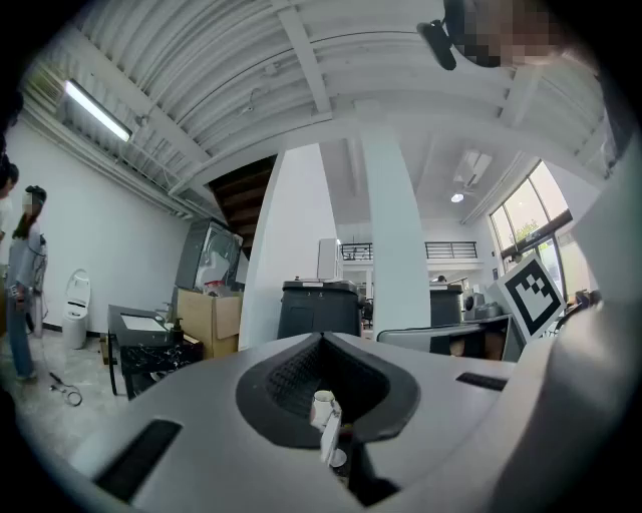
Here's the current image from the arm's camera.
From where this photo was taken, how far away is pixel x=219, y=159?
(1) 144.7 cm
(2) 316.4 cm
1

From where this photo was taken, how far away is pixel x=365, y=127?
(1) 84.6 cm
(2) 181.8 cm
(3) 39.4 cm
1

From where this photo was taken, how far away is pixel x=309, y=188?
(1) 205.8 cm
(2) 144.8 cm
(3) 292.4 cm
1

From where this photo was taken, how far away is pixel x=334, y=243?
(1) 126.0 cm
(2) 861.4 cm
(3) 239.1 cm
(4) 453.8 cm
3

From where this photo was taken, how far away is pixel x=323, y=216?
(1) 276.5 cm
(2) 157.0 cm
1

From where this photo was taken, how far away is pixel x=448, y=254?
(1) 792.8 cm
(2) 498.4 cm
2

